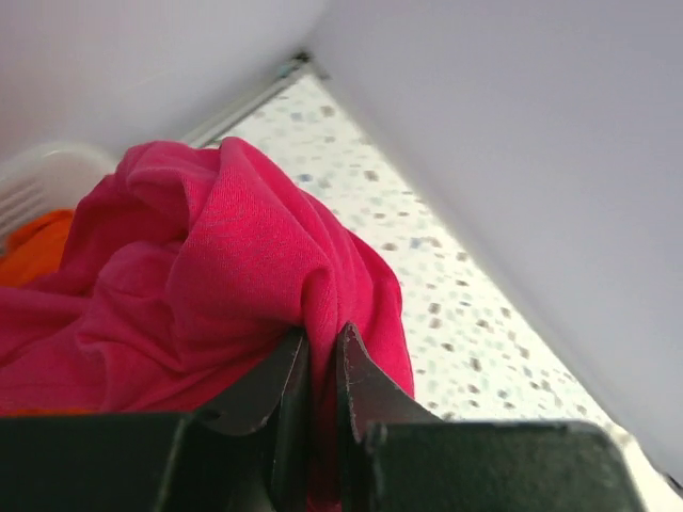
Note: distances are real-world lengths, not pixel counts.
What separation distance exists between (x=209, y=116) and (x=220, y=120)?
0.013 meters

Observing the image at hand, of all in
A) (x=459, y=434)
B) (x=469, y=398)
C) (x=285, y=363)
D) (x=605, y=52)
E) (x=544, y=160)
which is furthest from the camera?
(x=469, y=398)

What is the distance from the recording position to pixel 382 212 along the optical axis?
62.6cm

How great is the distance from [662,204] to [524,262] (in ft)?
0.720

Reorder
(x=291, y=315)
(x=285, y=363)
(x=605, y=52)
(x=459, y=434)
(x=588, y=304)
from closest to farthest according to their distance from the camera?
(x=459, y=434) → (x=285, y=363) → (x=291, y=315) → (x=605, y=52) → (x=588, y=304)

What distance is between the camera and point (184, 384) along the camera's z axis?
0.142 m

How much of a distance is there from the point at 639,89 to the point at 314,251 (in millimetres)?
499

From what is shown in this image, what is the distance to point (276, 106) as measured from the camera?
0.574 metres

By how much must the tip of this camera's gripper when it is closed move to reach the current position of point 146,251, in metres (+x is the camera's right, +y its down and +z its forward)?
(-0.069, -0.028, 0.010)

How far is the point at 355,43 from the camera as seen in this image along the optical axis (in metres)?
0.593

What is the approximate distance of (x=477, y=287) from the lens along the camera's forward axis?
2.279 ft

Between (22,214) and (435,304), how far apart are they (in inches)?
19.97

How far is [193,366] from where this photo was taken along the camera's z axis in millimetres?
141

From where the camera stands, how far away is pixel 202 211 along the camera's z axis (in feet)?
0.418

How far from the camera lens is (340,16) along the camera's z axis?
580 mm

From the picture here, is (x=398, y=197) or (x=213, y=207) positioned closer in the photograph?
(x=213, y=207)

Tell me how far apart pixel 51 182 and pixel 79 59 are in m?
0.110

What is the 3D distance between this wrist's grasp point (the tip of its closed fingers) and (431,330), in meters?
0.489

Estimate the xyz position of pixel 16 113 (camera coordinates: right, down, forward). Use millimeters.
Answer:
(-207, -91, 256)

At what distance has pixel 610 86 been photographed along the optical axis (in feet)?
1.531

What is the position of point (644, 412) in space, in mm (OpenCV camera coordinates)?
(570, 295, 792)

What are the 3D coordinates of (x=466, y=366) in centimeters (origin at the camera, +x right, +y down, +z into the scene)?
(18.0, 16.3, 63.1)

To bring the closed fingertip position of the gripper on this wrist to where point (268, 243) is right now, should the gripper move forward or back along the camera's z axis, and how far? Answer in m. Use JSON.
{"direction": "back", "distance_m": 0.020}

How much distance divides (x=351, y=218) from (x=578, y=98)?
31.7 centimetres

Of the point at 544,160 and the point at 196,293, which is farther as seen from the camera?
the point at 544,160

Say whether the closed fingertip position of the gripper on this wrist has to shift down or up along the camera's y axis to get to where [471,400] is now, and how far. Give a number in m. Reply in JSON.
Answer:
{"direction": "down", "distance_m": 0.186}

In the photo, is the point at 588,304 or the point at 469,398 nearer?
the point at 469,398
